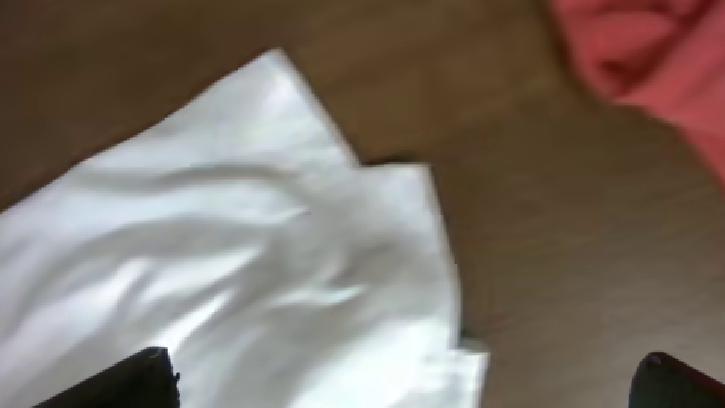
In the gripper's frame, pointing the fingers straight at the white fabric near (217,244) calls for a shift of 9.6 centimeters to the left and 5.6 centimeters down.
